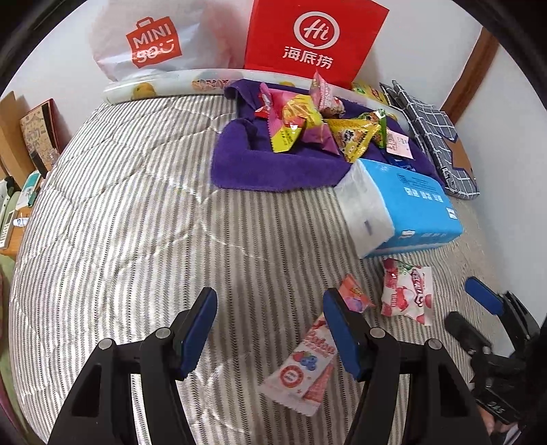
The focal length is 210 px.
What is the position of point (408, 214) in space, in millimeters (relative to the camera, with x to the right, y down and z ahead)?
(122, -21, 155)

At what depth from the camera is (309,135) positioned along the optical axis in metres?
0.223

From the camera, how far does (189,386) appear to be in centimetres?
11.2

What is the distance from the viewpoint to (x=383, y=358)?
0.055 metres

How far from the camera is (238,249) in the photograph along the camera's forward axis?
173 millimetres

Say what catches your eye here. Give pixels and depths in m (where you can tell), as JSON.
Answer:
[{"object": "wooden bedside table", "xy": [15, 235]}, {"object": "long pink wafer packet", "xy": [304, 370], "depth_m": 0.131}, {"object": "red-and-white strawberry snack packet", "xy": [409, 294], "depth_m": 0.174}, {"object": "red paper bag", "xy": [315, 41]}, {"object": "white Miniso bag", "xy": [154, 45]}, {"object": "purple towel", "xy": [274, 168], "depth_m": 0.188}]

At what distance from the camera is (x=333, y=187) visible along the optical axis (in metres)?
0.233

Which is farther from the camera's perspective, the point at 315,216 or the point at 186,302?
the point at 315,216

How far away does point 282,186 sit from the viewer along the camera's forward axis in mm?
203

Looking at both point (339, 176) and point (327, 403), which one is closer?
point (327, 403)

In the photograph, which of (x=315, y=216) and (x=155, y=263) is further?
(x=315, y=216)

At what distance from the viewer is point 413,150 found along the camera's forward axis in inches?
11.90

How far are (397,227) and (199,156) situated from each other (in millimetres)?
212

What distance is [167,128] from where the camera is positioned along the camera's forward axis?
0.232 metres

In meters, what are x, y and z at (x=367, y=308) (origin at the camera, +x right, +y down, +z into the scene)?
(0.088, 0.064, 0.168)

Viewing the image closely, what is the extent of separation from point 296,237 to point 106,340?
0.543ft

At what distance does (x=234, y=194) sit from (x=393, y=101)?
20.25 inches

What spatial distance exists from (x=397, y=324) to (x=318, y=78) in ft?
1.097
